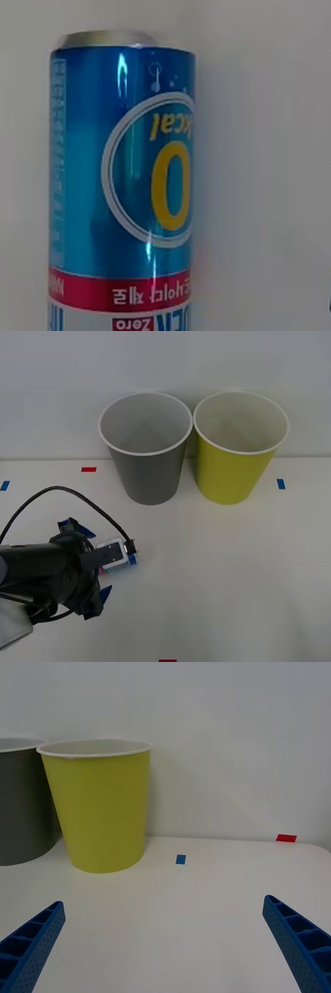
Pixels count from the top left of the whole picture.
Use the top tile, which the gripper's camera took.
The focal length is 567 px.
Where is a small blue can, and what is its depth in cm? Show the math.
Position in the image: (123, 227)
Edges: (49, 231), (190, 233)
Apparent span = √((190 - 49)² + (233 - 231)²) = 141 px
Actual span ≈ 4.9 cm
Depth = focal length × actual span / apparent span = 567 × 4.9 / 141 = 19.7 cm
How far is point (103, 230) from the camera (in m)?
0.184
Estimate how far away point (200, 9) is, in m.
0.223
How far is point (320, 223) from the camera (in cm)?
20.5
